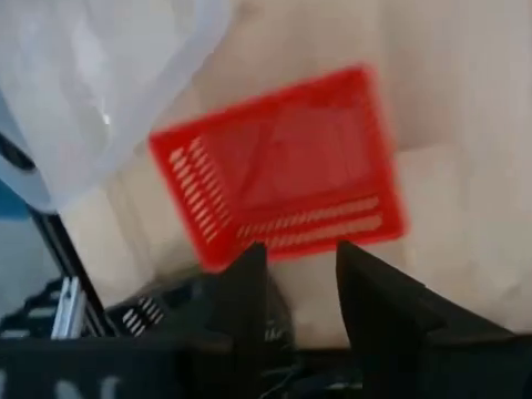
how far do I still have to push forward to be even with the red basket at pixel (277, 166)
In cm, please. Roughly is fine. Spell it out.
Eighteen centimetres
